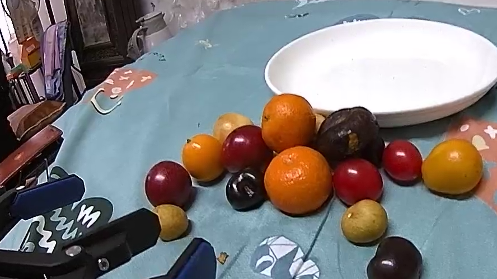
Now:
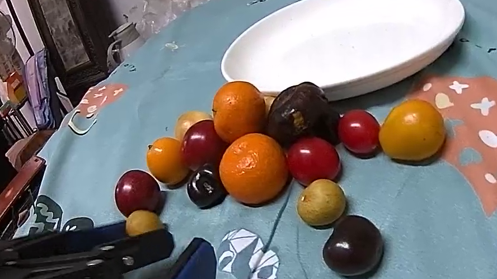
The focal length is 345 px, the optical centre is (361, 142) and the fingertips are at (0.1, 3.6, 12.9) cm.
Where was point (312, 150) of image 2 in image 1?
[359, 171]
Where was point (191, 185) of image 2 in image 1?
[231, 186]
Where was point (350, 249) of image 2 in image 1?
[395, 267]
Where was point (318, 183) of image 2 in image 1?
[365, 203]
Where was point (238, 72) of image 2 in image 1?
[281, 83]
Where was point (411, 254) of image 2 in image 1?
[446, 278]
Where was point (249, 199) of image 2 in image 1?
[292, 209]
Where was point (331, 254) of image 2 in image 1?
[377, 269]
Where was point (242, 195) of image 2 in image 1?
[285, 204]
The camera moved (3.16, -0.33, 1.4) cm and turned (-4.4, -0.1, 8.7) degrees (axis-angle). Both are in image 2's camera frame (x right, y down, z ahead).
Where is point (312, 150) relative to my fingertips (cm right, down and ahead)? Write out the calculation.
Match in image 1: (359, 171)
Lens distortion: small
With the camera's turn undone = (359, 171) rotated by (4.4, 0.1, -8.7) degrees = (362, 144)
Disparity in x = 362 - 312 = 50 px
Pixels from centre = 362 - 361 = 1 px
Depth = (focal length · move right - pixels from centre · move ahead) / disparity = (345 · 3.16 - 1 · 1.4) / 50 = (1090.2 - 1.4) / 50 = 1088.8 / 50 = 21.8 cm
Right of the camera = (x - centre x) · depth / focal length = (312 - 361) · 21.8 / 345 = -3.1 cm
Down from the camera = (y - centre y) · depth / focal length = (150 - 142) · 21.8 / 345 = 0.5 cm
Offset = (right, down, depth) - fingertips = (-3.1, 0.5, 21.8) - (0.1, 3.6, 12.9) = (-3.2, -3.1, 8.9) cm
Is that point where the fingertips would close? no
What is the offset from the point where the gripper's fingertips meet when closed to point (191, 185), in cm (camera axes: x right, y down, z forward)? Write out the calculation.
Match in image 1: (231, 186)
Lens distortion: too large to triangulate
Depth by eye ≈ 21.7 cm
Right of the camera ≈ -11.8 cm
Down from the camera ≈ 3.0 cm
Offset = (right, down, depth) - fingertips = (-11.8, 3.0, 21.7) - (0.1, 3.6, 12.9) = (-11.9, -0.6, 8.8) cm
Is that point where the fingertips would close? no
